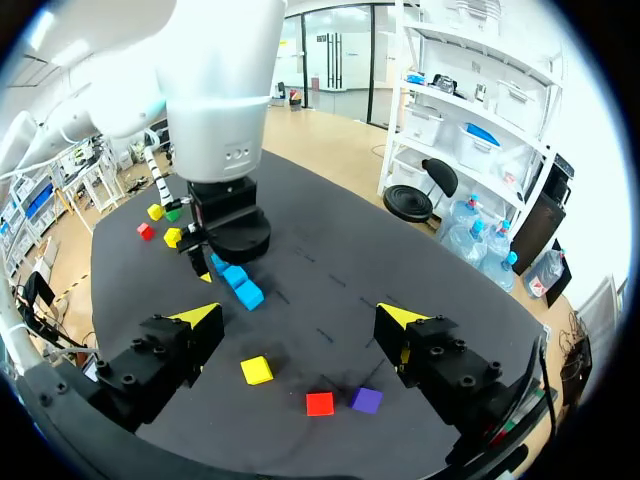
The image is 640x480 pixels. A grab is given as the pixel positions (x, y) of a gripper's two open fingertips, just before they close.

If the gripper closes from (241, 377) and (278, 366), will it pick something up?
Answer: Yes

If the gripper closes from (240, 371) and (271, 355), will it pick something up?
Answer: Yes

